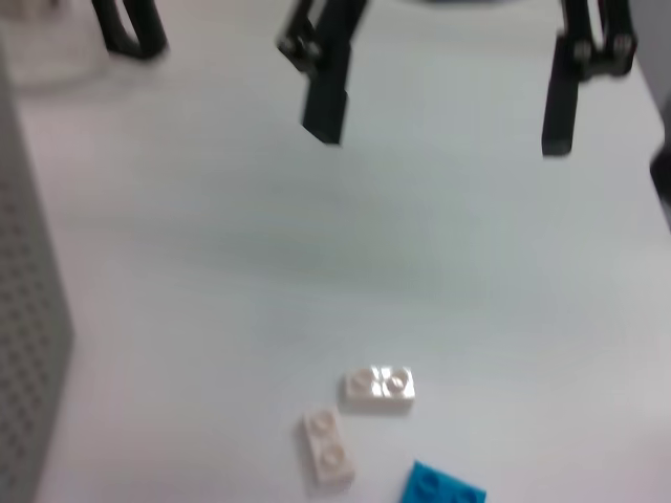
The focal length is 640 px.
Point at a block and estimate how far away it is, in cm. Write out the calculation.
Pixel: (331, 458)
Endpoints: (321, 410), (337, 483)
Apparent span = √((337 − 321)² + (483 − 410)²) = 75 px
True span ≈ 3.0 cm
Depth = focal length × true span / apparent span = 640 × 3.0 / 75 = 25.6 cm
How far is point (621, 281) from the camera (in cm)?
35.7
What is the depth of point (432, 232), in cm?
37.0
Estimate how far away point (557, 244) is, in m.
0.37
